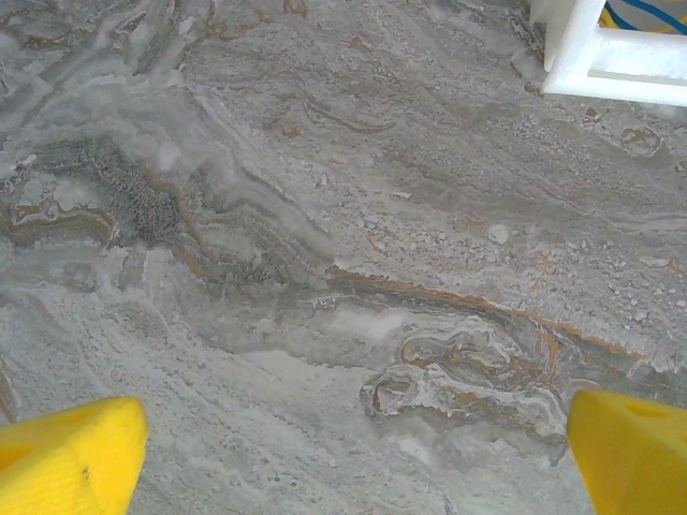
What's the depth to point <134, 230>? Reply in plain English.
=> 21.6 cm.
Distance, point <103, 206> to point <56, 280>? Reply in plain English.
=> ~4.4 cm
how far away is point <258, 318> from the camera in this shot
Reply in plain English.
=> I'd say 21.1 cm.
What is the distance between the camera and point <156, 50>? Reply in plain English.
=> Close to 22.9 cm.
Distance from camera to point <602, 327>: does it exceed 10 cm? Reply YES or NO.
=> YES.
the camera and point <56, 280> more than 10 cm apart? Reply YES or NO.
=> YES.
